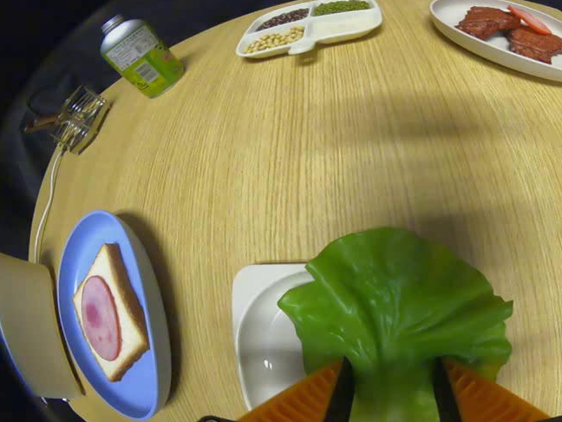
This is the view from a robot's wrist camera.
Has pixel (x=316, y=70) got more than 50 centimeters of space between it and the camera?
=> no
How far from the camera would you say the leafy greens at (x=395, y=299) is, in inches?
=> 4.9 inches
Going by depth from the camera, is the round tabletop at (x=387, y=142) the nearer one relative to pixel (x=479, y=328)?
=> no
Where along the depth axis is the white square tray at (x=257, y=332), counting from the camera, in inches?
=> 6.3 inches
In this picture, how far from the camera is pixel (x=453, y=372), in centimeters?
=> 9.1 centimeters
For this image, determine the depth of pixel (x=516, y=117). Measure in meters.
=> 0.147 meters
